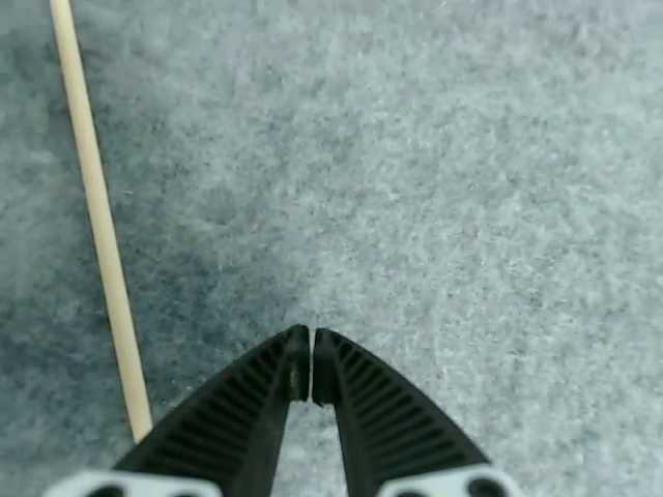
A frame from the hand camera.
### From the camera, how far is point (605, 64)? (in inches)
7.0

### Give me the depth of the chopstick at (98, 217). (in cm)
14.3

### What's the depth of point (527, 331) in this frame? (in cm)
15.4

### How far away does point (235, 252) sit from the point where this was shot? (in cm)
14.7

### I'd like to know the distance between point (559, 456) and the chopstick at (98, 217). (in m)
0.161

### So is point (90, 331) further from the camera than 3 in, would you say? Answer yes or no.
Yes.

